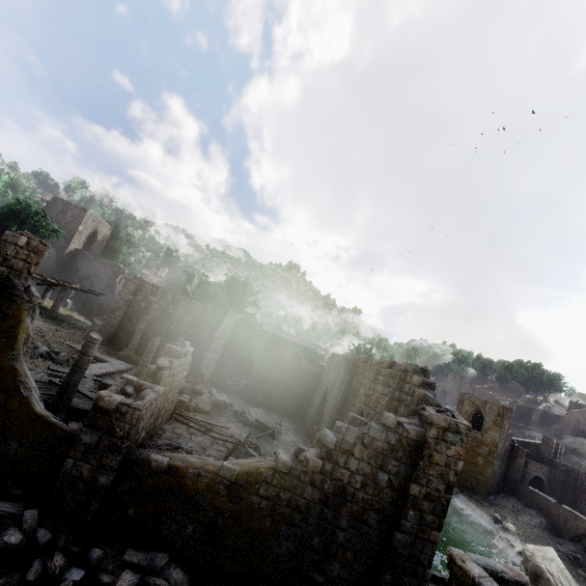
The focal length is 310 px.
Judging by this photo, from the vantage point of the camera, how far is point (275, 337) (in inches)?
1157

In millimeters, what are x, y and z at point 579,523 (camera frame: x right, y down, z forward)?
(28017, 22618, 29915)

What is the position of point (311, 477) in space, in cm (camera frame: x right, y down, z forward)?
(57, 573, 950)

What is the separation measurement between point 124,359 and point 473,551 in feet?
115

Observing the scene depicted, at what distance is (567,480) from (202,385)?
162 feet

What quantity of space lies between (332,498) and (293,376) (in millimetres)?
19713

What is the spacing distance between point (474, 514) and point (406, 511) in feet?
112

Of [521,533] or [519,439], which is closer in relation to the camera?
[521,533]

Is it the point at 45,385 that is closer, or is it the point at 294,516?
the point at 294,516

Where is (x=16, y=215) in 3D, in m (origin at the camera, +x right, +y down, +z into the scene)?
(-23.84, -6.60, 26.78)

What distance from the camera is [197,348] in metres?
37.8

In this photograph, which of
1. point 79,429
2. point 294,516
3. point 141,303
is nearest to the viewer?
point 79,429

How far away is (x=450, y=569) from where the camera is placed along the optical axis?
581cm

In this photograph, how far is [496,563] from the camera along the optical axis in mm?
6080

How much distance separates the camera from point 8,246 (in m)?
9.35

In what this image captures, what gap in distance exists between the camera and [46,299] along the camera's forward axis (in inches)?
1132

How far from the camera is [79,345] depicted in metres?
23.0

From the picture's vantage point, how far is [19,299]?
9370 millimetres

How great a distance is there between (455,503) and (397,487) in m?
34.9

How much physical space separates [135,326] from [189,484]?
22472 millimetres

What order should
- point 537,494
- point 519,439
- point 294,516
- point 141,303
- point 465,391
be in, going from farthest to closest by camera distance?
point 465,391 → point 519,439 → point 537,494 → point 141,303 → point 294,516

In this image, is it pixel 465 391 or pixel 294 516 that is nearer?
pixel 294 516

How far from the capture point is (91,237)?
4002 cm
